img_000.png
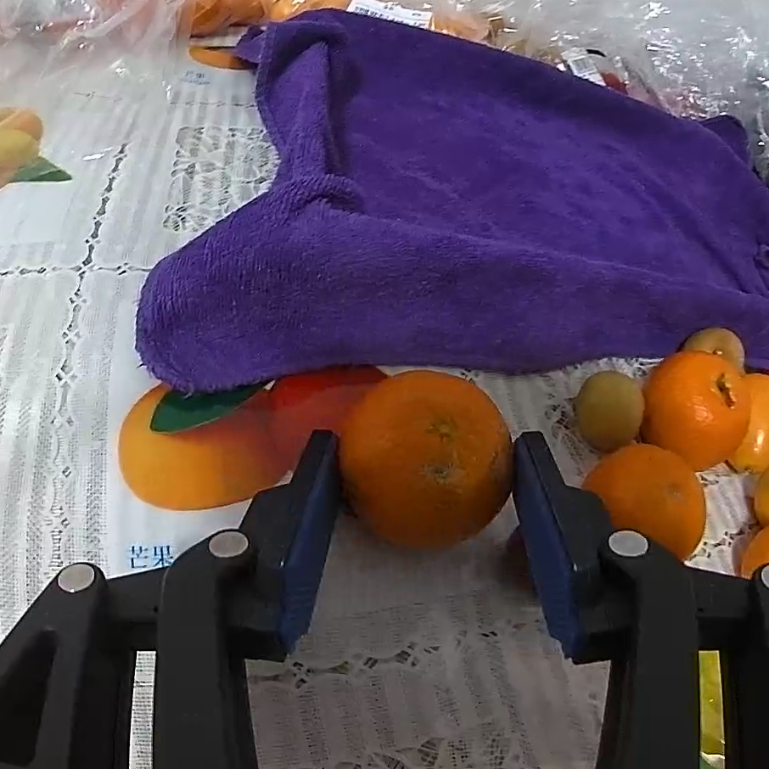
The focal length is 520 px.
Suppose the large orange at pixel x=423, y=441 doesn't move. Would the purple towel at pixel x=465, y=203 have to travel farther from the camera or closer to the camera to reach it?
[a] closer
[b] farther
a
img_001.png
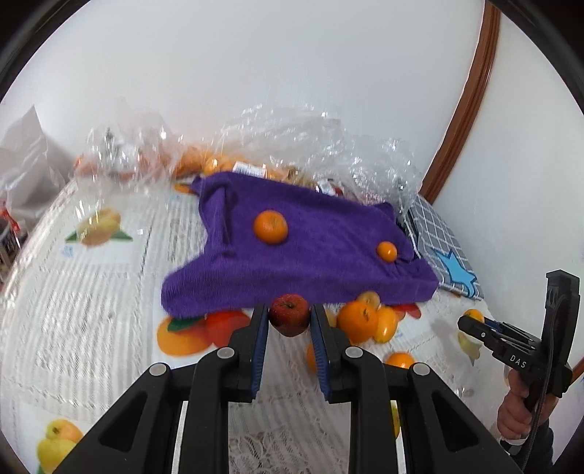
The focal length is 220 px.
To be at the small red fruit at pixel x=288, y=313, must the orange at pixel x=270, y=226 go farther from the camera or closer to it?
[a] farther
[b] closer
b
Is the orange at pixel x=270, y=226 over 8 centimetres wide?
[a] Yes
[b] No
b
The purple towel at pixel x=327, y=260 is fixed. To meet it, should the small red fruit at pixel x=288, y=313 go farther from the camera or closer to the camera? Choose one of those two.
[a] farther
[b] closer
a
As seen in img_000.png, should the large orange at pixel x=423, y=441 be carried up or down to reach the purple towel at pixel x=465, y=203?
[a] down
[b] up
b
